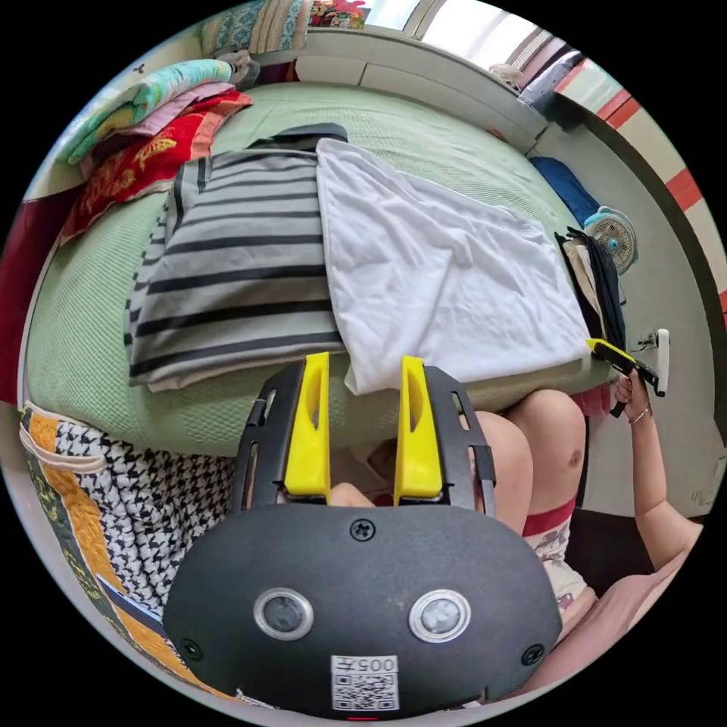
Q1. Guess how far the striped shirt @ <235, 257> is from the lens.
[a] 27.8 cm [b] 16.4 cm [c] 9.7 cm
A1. [b] 16.4 cm

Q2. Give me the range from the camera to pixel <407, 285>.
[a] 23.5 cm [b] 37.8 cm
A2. [a] 23.5 cm

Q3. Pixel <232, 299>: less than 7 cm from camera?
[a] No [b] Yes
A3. [a] No

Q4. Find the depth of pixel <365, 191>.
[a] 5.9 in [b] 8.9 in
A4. [b] 8.9 in

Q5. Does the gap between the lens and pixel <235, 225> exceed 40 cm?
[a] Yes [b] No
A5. [b] No

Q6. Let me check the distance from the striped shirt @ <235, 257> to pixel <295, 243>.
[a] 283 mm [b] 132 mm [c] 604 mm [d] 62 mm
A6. [d] 62 mm

